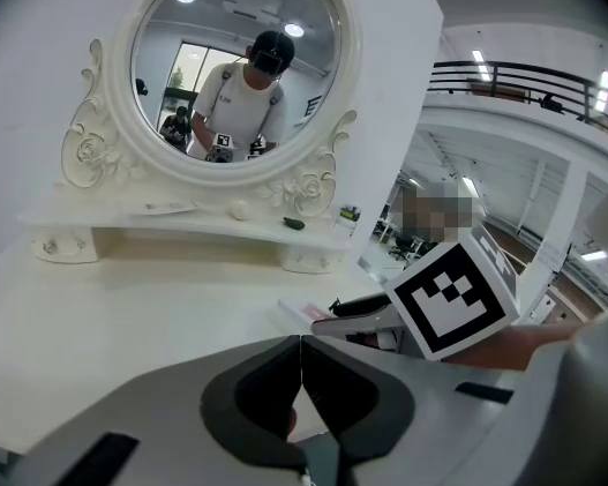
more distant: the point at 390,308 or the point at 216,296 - the point at 216,296
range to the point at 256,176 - 362mm
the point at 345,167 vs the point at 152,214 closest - the point at 152,214
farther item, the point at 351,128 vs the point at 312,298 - the point at 351,128
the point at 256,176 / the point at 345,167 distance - 265mm
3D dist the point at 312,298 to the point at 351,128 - 454mm
